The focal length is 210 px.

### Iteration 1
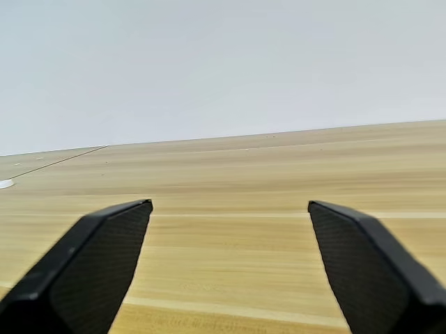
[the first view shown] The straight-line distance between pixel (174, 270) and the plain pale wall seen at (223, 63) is 49.8 cm.
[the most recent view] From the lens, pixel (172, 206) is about 29.2 cm away.

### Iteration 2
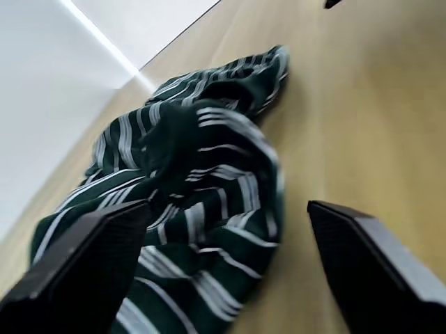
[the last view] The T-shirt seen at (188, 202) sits 14.7 cm from the camera.

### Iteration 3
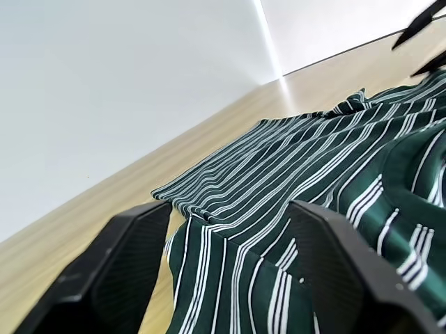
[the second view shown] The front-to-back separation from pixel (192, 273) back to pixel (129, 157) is 10.5 cm.
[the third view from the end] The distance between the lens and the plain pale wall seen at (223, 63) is 52.1 cm.
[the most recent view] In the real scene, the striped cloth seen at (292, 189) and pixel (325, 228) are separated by 17.0 cm, point to point.
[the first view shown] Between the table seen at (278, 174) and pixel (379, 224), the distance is 28.9 cm.
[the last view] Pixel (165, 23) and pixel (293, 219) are 74.5 cm apart.
